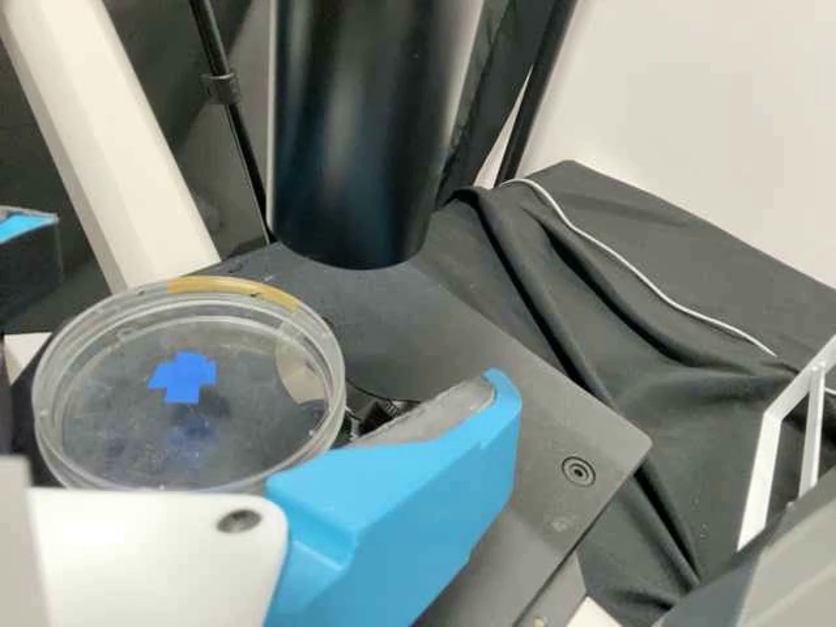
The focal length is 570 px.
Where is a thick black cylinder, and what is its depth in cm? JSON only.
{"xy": [370, 71], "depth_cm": 12.1}
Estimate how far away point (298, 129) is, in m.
0.132
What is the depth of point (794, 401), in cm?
53.4
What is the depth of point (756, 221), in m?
0.814
